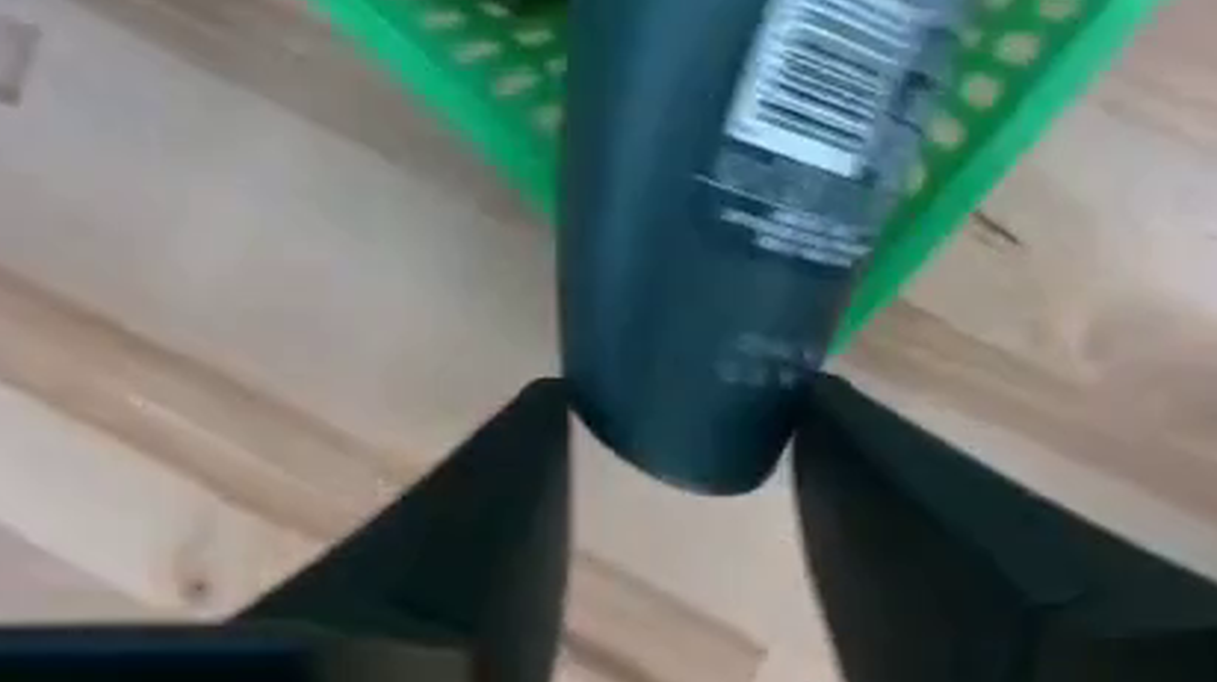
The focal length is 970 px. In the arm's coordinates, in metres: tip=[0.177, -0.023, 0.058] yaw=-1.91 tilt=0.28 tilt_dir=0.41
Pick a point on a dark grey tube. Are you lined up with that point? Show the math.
Dark grey tube: pixel (701, 125)
Where the gripper would land: (699, 430)
Error right in the picture: about 0.002 m
Error up in the picture: about 0.035 m
Picture right, in the arm's axes = (cos(yaw), sin(yaw)) = (cos(-1.91), sin(-1.91)) = (-0.333, -0.943)
Picture up, in the arm's axes = (-sin(yaw), cos(yaw)) = (0.943, -0.333)
Move = error right * picture right + error up * picture up = 0.002 * (-0.333, -0.943) + 0.035 * (0.943, -0.333) = (0.032, -0.014) m
New position = tip + move = (0.177, -0.023) + (0.032, -0.014) = (0.209, -0.037) m
Distance to move = sqrt(0.032^2 + (-0.014)^2) = 0.035 m
Lined up (within 0.02 m)? 0.035 >= 0.02, so no
